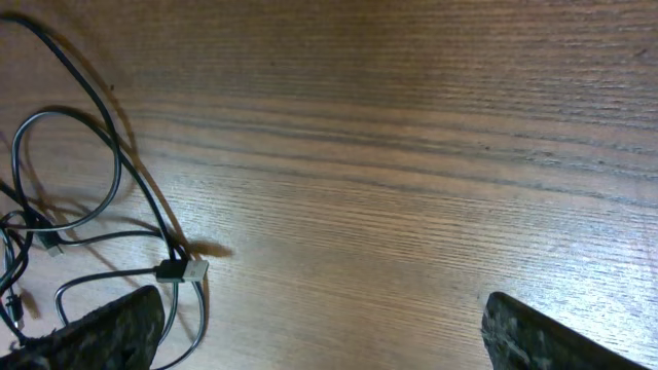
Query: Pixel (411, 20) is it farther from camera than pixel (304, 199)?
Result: no
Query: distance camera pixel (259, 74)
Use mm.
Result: around 157mm
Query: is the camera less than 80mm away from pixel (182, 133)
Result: no
